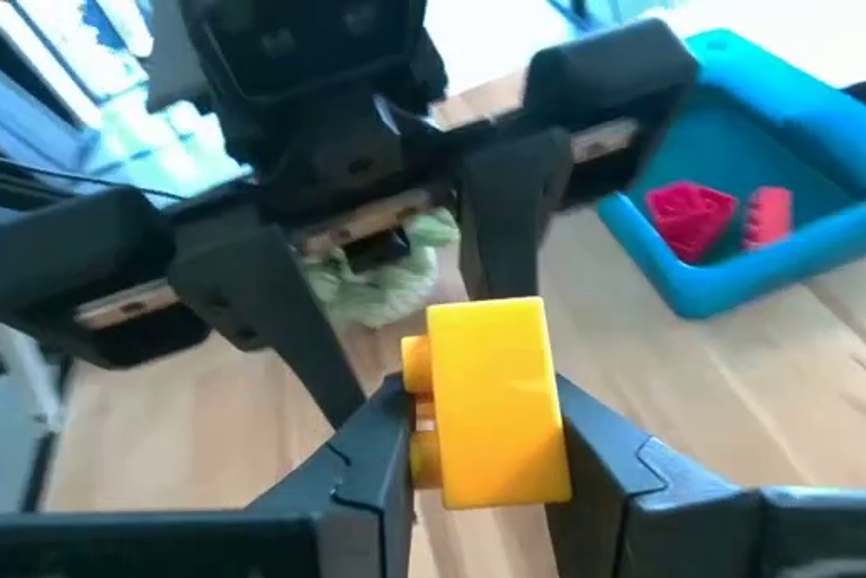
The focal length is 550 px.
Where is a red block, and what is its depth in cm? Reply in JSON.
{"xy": [769, 220], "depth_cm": 38.8}
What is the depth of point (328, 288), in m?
0.38
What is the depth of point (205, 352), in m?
0.51
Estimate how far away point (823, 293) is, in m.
0.38
